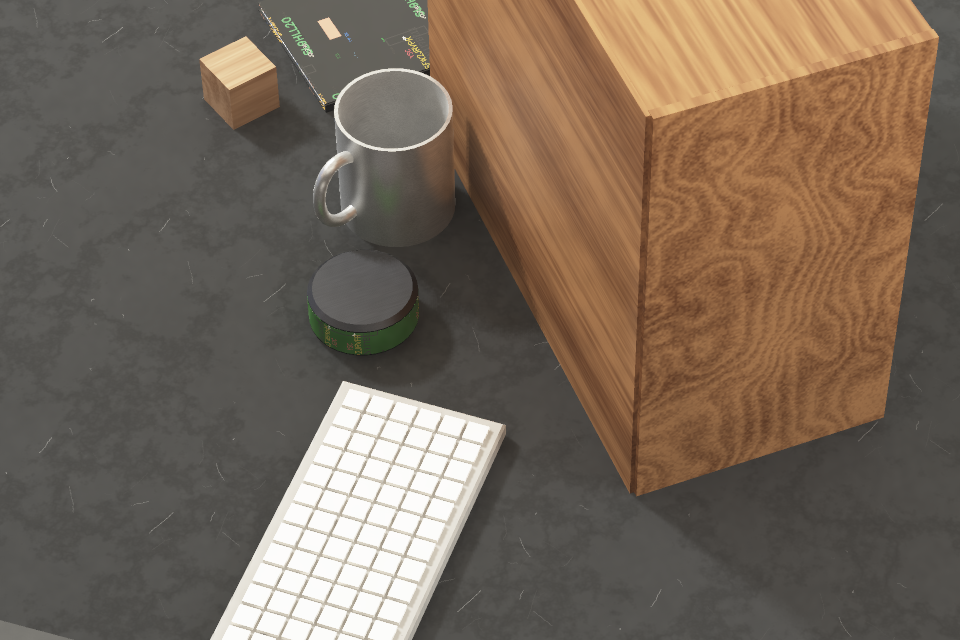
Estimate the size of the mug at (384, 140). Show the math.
Real span: about 13.8 cm
Opposite edges: (384, 69), (384, 245)
Apparent span = 245 - 69 = 176 px
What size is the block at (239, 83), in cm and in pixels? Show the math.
Real span: about 6.3 cm
Opposite edges: (222, 48), (257, 117)
Apparent span = sqrt((257 - 222)^2 + (117 - 48)^2) = 77 px
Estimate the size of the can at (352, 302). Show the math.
Real span: about 8.4 cm
Opposite edges: (308, 302), (418, 302)
Apparent span = 418 - 308 = 110 px
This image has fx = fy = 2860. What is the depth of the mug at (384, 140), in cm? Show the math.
Depth = focal length * real span / apparent span = 2860 * 13.8 / 176 = 224.2 cm
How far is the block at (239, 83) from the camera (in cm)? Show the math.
Depth = focal length * real span / apparent span = 2860 * 6.3 / 77 = 234.0 cm
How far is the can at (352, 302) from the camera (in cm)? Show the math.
Depth = focal length * real span / apparent span = 2860 * 8.4 / 110 = 218.4 cm
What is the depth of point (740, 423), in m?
2.068
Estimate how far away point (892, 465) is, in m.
2.101
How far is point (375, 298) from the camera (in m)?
2.170
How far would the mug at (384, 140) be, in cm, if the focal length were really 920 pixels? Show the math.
Depth = focal length * real span / apparent span = 920 * 13.8 / 176 = 72.1 cm
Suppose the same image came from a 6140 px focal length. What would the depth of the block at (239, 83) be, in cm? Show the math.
Depth = focal length * real span / apparent span = 6140 * 6.3 / 77 = 502.4 cm
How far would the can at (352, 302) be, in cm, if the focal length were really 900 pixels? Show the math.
Depth = focal length * real span / apparent span = 900 * 8.4 / 110 = 68.7 cm
